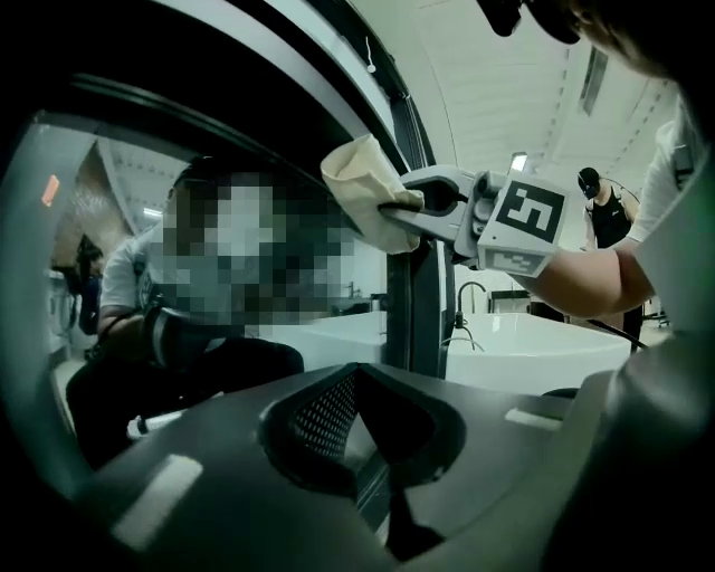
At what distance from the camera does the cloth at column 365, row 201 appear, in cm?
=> Its depth is about 18.3 cm.
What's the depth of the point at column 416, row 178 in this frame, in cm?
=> About 18.2 cm.
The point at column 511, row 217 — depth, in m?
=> Around 0.109 m.
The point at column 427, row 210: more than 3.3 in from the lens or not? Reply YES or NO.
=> YES
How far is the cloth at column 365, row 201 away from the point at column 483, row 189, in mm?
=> Approximately 126 mm.
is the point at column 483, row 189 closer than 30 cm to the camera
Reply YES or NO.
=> YES
